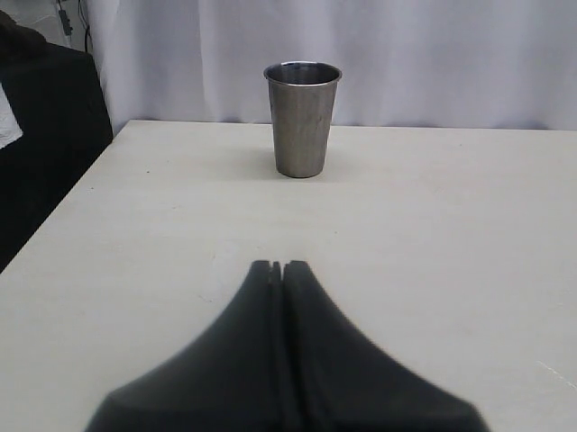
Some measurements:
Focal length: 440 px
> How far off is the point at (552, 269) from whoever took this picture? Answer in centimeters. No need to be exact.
41 cm or so.
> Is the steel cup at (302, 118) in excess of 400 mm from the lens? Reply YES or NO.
YES
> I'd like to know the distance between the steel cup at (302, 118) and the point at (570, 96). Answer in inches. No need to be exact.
Somewhere around 17 in.
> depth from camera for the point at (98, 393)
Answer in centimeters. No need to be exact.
It's about 30 cm away.
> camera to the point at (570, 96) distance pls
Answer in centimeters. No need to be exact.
Somewhere near 66 cm.
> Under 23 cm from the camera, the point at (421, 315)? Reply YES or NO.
NO
